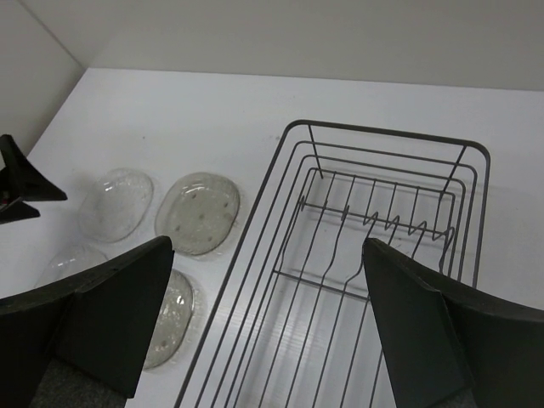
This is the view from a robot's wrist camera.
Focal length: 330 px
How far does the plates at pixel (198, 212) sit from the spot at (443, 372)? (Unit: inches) 20.4 inches.
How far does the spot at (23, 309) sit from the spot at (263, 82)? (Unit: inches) 25.4 inches.
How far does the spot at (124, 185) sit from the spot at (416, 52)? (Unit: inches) 21.9 inches.
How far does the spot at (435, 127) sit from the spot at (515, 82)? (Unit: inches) 5.2 inches.
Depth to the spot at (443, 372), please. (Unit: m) 0.076 meters.
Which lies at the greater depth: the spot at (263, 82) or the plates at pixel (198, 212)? The spot at (263, 82).
